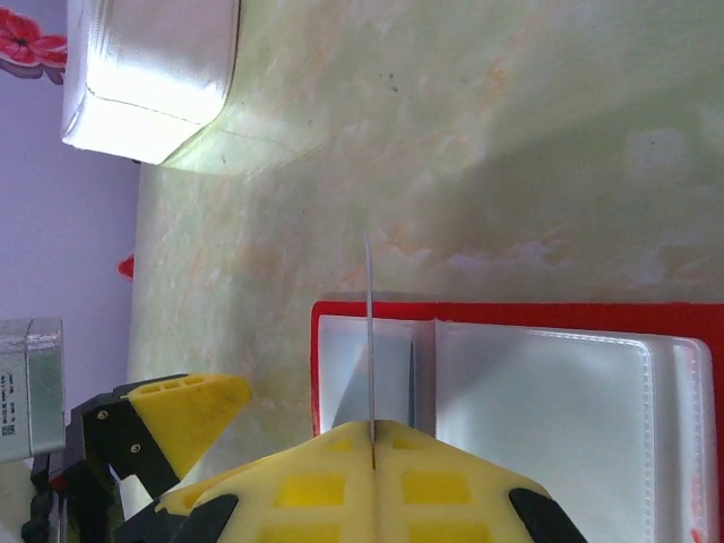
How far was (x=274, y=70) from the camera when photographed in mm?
271

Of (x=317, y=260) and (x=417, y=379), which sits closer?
(x=417, y=379)

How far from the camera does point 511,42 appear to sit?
135 mm

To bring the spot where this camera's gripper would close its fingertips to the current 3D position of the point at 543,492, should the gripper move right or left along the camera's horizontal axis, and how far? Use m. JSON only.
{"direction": "right", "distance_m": 0.024}

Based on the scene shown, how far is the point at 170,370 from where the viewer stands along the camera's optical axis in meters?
0.398

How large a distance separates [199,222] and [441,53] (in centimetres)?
26.4

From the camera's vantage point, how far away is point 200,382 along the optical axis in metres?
0.248

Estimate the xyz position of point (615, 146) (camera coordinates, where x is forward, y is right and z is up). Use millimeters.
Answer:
(109, 62, 31)

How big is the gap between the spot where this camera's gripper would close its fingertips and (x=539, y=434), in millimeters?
48

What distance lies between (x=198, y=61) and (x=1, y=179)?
42.6 centimetres

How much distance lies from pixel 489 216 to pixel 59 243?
64.1cm

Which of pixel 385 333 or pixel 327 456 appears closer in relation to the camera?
pixel 327 456

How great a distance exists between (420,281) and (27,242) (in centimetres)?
61.9

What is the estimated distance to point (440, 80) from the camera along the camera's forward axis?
158 mm

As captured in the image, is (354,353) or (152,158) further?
(152,158)

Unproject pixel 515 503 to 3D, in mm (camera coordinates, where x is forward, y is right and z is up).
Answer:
(60, 21, -32)

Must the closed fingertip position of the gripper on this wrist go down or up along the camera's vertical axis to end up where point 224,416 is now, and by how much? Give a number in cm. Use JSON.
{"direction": "down", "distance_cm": 4.6}

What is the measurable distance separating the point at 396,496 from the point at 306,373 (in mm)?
155

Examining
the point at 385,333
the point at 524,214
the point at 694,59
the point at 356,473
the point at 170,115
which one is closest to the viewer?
the point at 356,473

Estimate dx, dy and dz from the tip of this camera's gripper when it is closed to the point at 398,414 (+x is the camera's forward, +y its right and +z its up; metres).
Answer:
(0.057, 0.010, -0.012)

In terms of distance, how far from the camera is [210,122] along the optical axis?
14.10 inches

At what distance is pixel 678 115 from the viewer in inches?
3.88

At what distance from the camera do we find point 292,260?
23.4cm

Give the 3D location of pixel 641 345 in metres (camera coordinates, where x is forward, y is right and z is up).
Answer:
(0.094, 0.060, -0.016)

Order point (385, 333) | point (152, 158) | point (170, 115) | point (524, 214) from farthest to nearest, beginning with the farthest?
point (152, 158) > point (170, 115) > point (385, 333) > point (524, 214)

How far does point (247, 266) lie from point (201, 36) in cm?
17.2

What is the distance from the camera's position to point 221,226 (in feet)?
1.059
